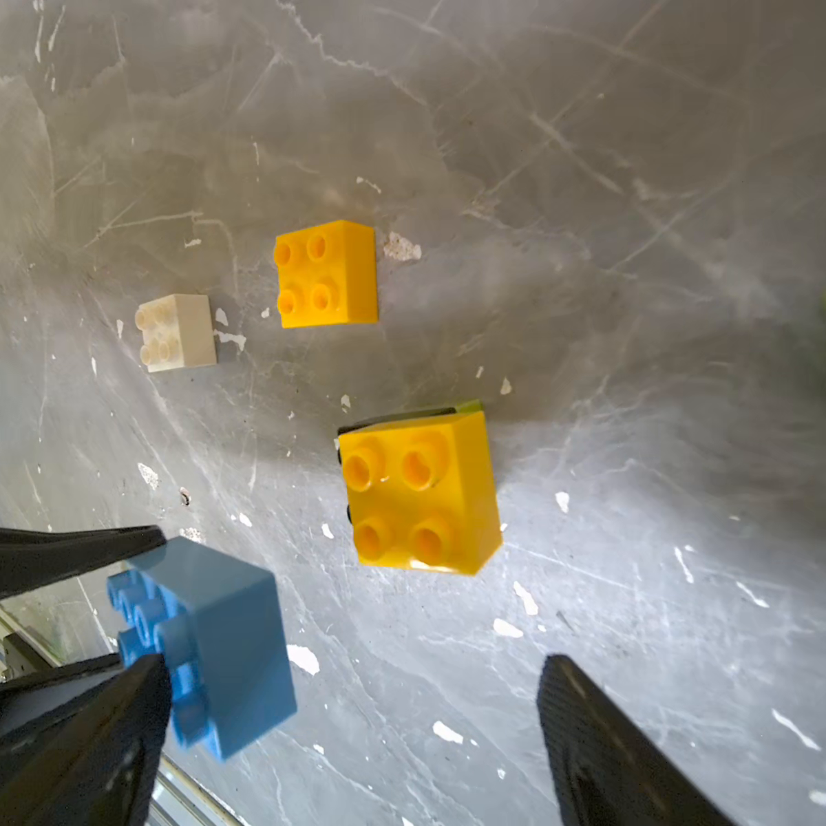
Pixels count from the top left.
Q1. If the goal is clearance from the white brick located at (x=175, y=333), is the correct sideways move for the gripper right or left? Answer in JSON.
A1. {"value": "right"}

Q2. Quick check: is the end effector to the left of the blue brick located at (x=219, y=643)? Answer in JSON.
A2. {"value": false}

Q3. With the camera as the reference point, is the blue brick located at (x=219, y=643) farther or closer than the white brick located at (x=175, y=333)? Answer in JSON.
A3. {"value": "closer"}

